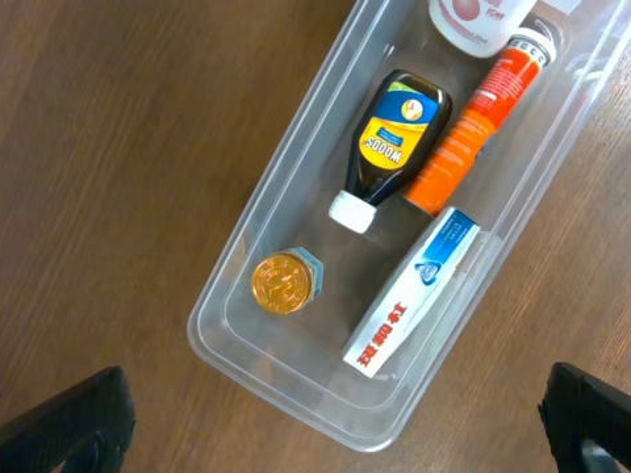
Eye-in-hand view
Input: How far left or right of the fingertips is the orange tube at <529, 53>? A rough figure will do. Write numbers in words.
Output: right by twelve centimetres
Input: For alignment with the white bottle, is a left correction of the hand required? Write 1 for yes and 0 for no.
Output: 0
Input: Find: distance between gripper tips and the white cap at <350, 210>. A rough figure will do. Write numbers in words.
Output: twenty-one centimetres
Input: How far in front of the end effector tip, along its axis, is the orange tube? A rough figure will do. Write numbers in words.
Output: twenty-three centimetres
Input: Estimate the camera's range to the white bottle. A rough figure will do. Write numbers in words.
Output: twenty-eight centimetres
